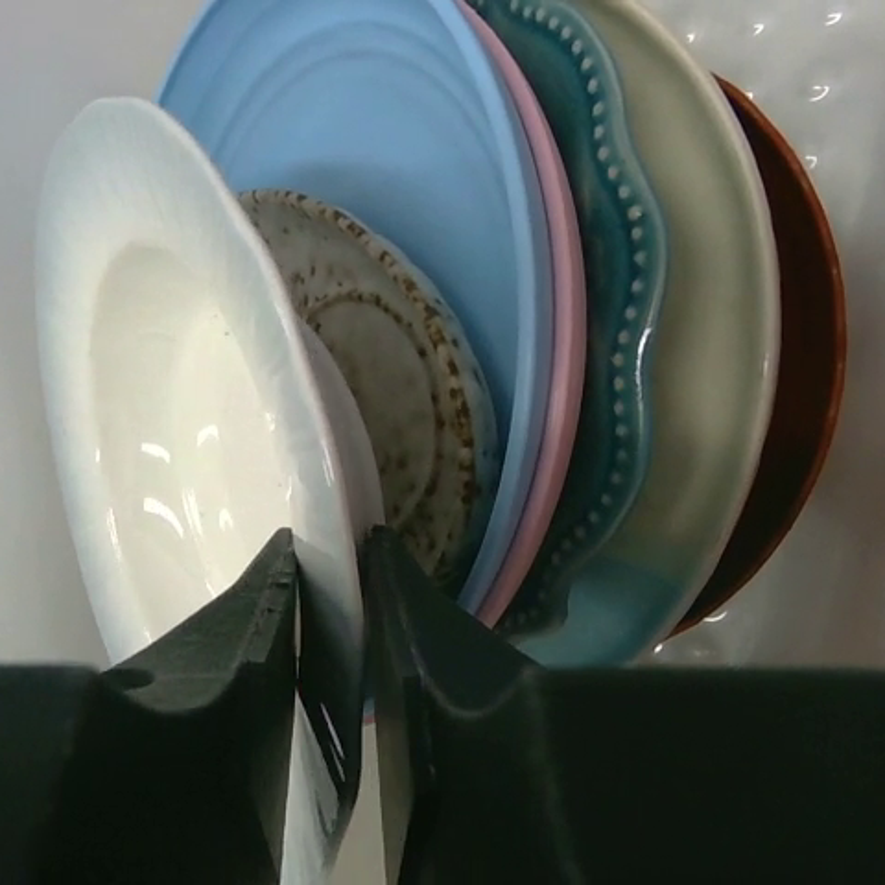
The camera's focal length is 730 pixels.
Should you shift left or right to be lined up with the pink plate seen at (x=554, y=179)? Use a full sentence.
To bring the tool in line with the pink plate seen at (x=554, y=179), nudge it right.
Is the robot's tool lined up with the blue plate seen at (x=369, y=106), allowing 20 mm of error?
No.
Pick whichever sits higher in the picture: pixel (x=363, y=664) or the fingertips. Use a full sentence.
The fingertips are higher in the picture.
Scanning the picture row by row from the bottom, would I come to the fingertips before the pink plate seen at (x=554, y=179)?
Yes.
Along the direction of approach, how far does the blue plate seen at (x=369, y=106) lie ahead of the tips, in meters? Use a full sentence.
The fingertips would draw even with the blue plate seen at (x=369, y=106) after a forward move of 0.094 m.
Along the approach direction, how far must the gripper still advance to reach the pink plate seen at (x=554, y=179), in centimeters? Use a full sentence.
The approach-axis offset between the TCP and the pink plate seen at (x=554, y=179) is 3.5 cm.
